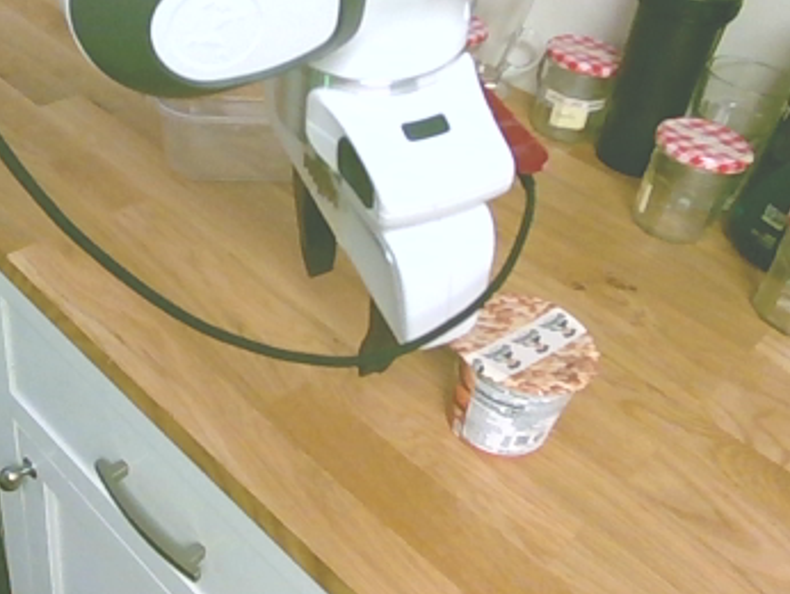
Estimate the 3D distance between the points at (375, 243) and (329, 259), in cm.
15.7
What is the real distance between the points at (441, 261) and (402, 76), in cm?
8.2
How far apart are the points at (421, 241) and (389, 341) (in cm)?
12.6
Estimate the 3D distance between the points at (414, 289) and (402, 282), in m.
0.007
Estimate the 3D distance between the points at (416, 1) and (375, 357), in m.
0.23
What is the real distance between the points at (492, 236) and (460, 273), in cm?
2.1
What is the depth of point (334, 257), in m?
0.59
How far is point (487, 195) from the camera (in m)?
0.38
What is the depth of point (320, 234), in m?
0.56
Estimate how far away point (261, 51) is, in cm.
32.6
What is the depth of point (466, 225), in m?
0.39
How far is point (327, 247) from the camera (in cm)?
57.7
